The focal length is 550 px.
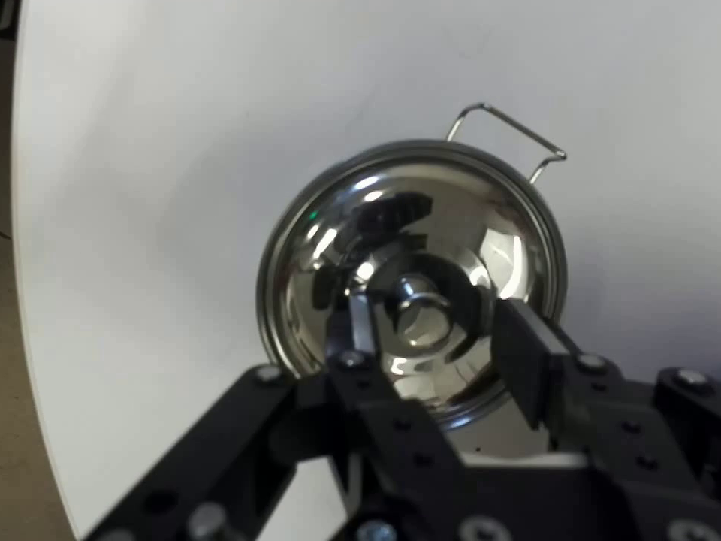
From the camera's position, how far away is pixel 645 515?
7.7 cm

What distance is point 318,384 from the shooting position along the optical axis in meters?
0.125

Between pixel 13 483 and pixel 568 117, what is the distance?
1340 millimetres

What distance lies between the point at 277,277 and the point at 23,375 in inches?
44.26

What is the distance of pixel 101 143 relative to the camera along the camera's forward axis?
0.650 ft

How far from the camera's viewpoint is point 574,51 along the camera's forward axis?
20.5 centimetres

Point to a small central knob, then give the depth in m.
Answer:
[423,318], 0.180 m

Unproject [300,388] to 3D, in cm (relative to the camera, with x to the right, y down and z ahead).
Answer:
(-1.3, 2.6, 12.0)

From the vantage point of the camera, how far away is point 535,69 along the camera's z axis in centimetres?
20.6

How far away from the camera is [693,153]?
8.65 inches

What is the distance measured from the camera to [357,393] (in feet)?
0.376

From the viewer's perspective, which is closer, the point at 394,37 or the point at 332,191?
the point at 332,191

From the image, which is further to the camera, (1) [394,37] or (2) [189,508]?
(1) [394,37]

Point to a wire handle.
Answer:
[520, 130]

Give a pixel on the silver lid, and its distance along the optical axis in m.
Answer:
[453, 195], 0.177 m

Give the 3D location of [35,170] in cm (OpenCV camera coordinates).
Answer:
(-12.0, -3.7, 19.9)

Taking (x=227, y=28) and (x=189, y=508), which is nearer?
(x=189, y=508)

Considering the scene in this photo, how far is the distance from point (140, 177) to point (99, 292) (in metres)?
0.049

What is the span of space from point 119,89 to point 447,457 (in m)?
0.173

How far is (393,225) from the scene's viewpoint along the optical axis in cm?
17.8
